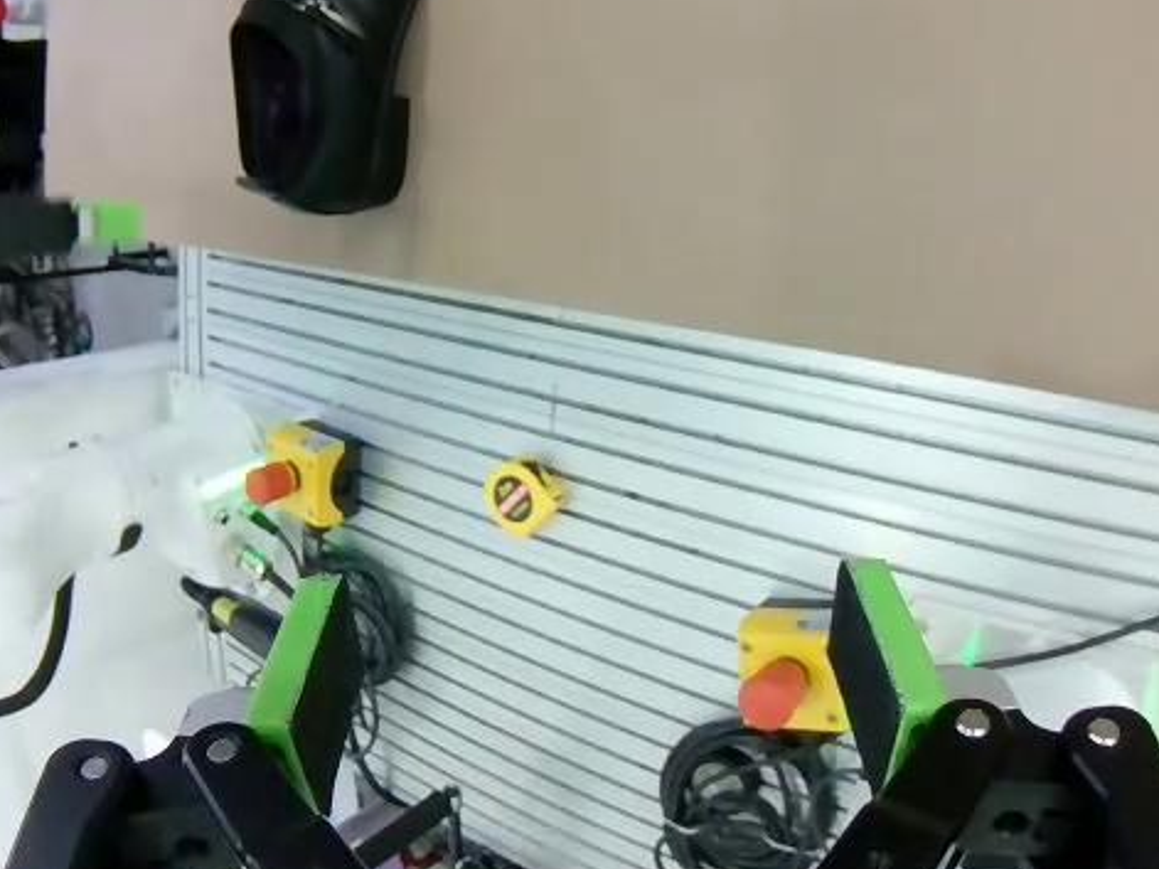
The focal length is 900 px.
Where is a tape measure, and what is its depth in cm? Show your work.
Location: (522, 488)
Opposite edges: (495, 468), (544, 517)
Span in the image = √((544 − 495)² + (517 − 468)²) = 69 px
Physical span ≈ 5.6 cm
Distance from the camera = focal length × physical span ÷ span in the image = 900 × 5.6 ÷ 69 = 73.0 cm
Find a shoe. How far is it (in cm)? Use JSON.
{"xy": [321, 25], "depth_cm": 48.1}
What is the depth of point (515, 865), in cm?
82.3
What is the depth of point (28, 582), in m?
0.643
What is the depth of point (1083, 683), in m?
0.468
